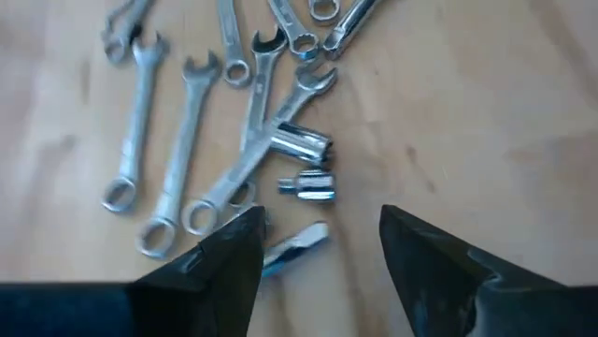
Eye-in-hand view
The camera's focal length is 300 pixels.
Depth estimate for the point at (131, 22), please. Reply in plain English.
Maybe 20.6 centimetres.

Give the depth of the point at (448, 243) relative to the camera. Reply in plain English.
I'd say 7.3 centimetres.

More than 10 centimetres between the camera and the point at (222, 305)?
No.

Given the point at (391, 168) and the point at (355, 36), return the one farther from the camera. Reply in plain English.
The point at (355, 36) is further away.

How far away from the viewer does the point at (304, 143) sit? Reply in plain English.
The camera is 14.1 centimetres from the point at (304, 143).

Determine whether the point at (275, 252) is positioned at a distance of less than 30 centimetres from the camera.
Yes.

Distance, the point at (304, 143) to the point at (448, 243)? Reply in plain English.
approx 8.1 centimetres

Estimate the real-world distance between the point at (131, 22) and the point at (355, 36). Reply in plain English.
approx 15.3 centimetres

